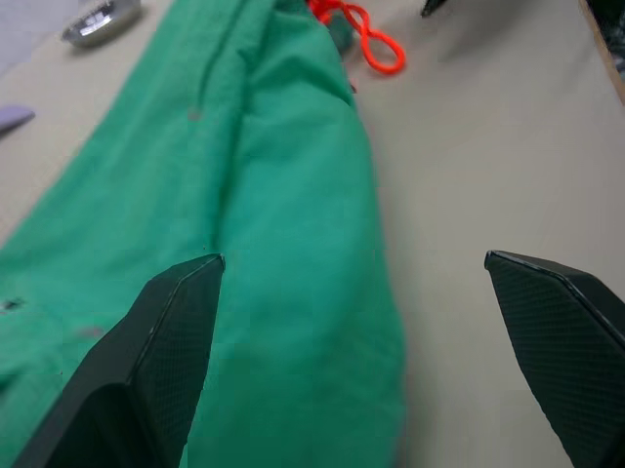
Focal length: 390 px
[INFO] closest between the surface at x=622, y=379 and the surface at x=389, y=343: the surface at x=622, y=379
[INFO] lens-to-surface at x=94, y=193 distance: 26.2 centimetres
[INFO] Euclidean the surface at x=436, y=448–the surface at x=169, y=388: 8.1 centimetres
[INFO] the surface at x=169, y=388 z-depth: 6.6 centimetres
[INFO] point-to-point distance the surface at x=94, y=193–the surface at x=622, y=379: 28.8 centimetres
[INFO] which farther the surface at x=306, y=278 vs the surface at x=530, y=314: the surface at x=306, y=278
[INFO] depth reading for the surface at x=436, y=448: 10.8 centimetres
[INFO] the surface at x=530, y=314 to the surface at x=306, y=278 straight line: 6.6 centimetres
